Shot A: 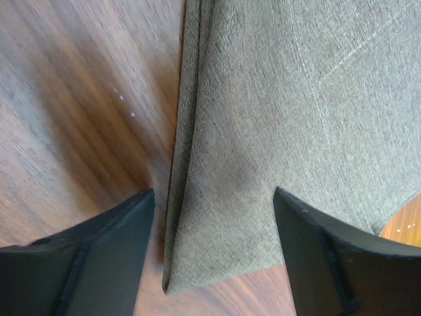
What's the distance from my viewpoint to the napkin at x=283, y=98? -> It's about 0.158 metres away.
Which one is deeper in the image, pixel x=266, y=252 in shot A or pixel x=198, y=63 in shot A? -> Pixel x=266, y=252 in shot A is deeper.
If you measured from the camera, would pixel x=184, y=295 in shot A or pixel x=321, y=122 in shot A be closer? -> Pixel x=321, y=122 in shot A is the nearer one.
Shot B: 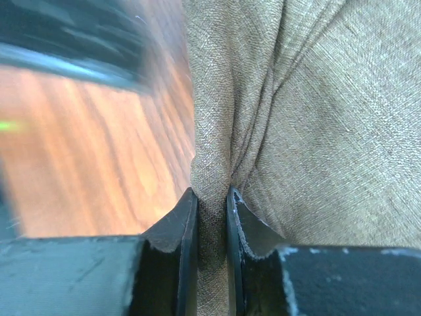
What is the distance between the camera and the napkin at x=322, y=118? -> Close to 0.140 metres.
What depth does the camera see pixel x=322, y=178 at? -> Pixel x=322, y=178 sits about 0.141 metres away.
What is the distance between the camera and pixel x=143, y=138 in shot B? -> Close to 0.185 metres.
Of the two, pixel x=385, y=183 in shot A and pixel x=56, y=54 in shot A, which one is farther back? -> My answer is pixel x=385, y=183 in shot A.
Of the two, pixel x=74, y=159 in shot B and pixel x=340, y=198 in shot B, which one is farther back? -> Pixel x=74, y=159 in shot B, I'd say.
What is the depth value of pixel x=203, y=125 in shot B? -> Roughly 0.132 metres from the viewpoint.
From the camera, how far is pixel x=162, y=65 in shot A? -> Roughly 0.127 metres.
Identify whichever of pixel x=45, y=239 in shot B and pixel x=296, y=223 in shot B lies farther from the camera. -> Pixel x=296, y=223 in shot B is further.
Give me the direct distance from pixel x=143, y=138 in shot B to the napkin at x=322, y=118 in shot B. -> Roughly 0.119 metres in a straight line.
